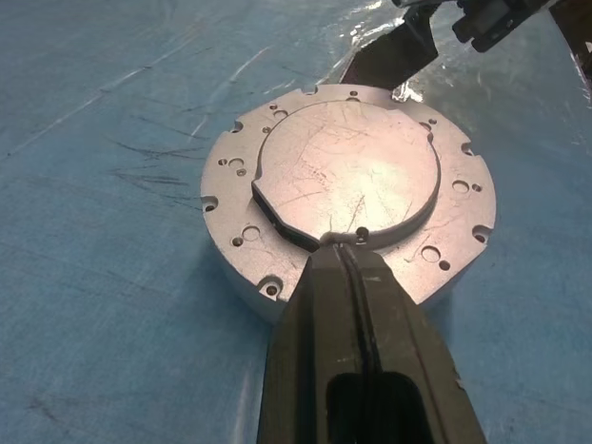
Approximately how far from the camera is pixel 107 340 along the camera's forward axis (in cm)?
11.3

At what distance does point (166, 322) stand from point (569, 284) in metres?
0.138

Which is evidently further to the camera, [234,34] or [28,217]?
[234,34]

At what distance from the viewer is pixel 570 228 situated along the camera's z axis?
146 millimetres

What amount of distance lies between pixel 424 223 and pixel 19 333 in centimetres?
12.8

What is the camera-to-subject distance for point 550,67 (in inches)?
9.43

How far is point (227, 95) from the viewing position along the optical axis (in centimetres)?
20.6

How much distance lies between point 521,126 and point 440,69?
0.066 m

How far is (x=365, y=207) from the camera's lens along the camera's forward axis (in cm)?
11.0

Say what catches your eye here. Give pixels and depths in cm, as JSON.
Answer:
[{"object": "lid", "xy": [345, 179], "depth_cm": 11.7}]

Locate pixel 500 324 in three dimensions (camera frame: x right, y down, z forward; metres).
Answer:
(0.067, 0.034, 0.121)

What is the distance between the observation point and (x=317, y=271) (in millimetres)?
87

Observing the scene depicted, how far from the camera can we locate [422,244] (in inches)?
4.27

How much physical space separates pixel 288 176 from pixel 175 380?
0.069 meters

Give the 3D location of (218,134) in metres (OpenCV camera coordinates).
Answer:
(-0.037, -0.042, 0.182)

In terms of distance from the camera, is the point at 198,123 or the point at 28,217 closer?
the point at 28,217

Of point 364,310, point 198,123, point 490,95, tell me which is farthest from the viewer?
point 490,95

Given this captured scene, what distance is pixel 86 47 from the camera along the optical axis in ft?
0.794
